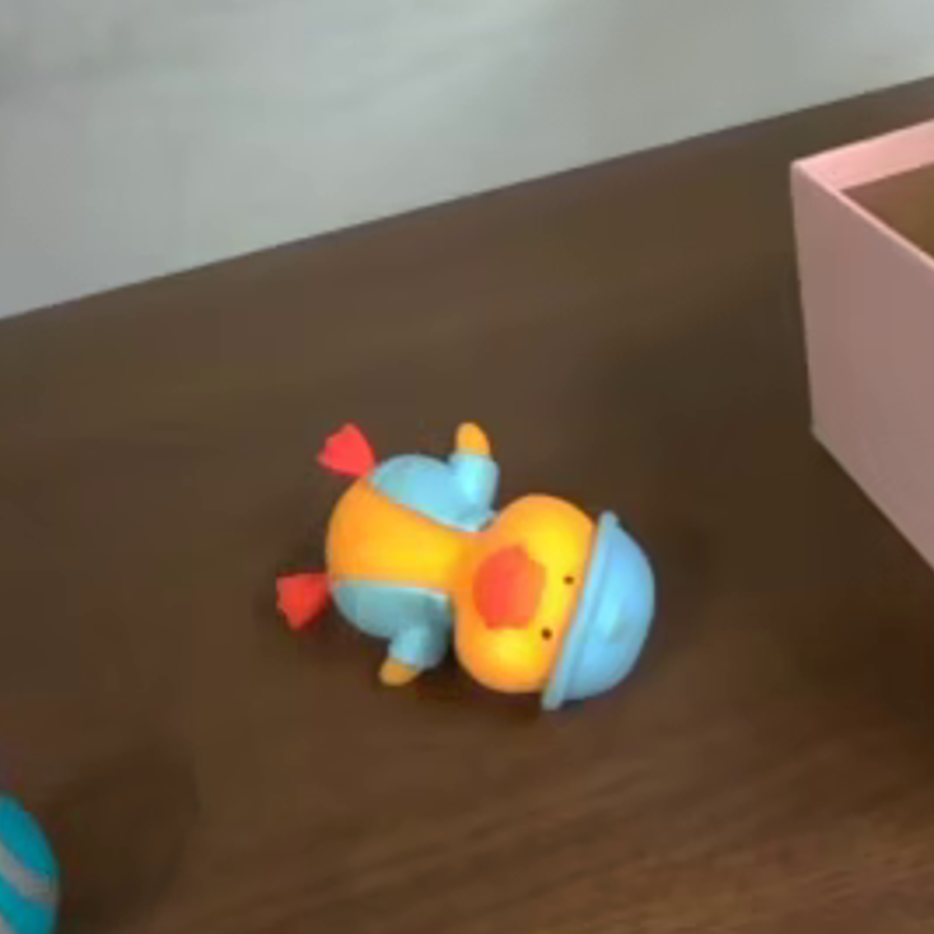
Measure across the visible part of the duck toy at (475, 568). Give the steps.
True size ≈ 9.6 cm
Opposite edges: (331, 521), (650, 627)
Apparent size = √((650 - 331)² + (627 - 521)²) = 336 px
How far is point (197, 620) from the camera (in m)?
0.370
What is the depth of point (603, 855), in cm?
27.1
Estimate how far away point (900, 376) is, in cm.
31.8
